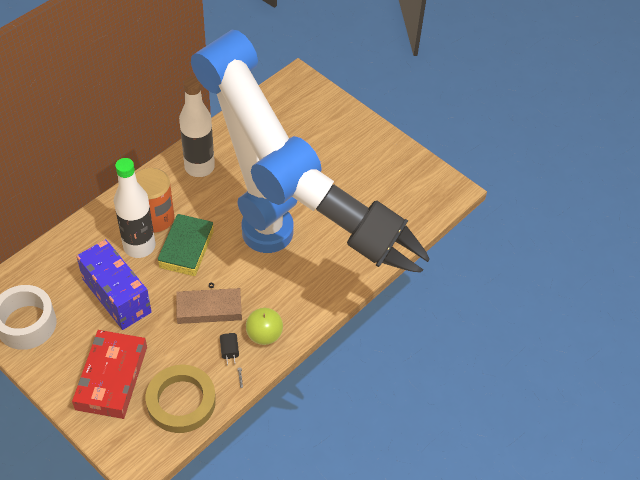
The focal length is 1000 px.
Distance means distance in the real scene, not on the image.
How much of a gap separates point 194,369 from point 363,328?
1.108m

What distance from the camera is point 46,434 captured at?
2532 millimetres

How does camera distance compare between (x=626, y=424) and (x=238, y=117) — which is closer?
(x=238, y=117)

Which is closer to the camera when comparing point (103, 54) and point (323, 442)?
point (103, 54)

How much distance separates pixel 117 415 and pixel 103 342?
13.2 cm

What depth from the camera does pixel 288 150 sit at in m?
1.518

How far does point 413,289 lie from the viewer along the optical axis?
283.4 cm

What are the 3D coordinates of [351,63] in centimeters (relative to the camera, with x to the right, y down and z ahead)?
(10.6, -59.4, 336.3)

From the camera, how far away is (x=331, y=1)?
3543mm

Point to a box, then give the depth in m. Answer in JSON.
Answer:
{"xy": [114, 284], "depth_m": 1.727}

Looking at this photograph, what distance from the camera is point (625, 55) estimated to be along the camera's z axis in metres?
3.436

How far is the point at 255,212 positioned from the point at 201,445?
1.379ft

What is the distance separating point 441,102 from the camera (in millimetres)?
3271

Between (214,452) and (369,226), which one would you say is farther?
(214,452)

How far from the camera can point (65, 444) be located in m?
2.518

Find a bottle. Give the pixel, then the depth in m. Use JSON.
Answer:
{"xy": [196, 131], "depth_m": 1.867}

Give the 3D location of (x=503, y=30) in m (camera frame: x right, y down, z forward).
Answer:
(0.640, -0.731, 3.488)

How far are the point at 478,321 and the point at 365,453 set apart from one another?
51.5 cm

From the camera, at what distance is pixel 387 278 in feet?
6.068
